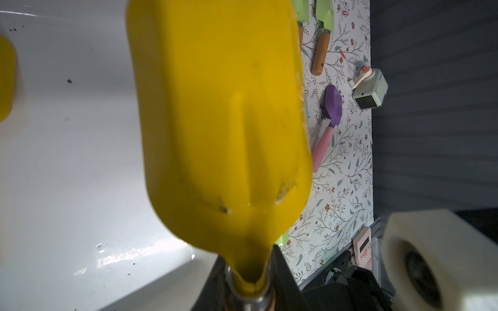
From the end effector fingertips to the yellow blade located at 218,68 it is 8.7 cm.
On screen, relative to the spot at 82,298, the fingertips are higher.
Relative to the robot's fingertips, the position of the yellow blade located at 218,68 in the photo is higher.
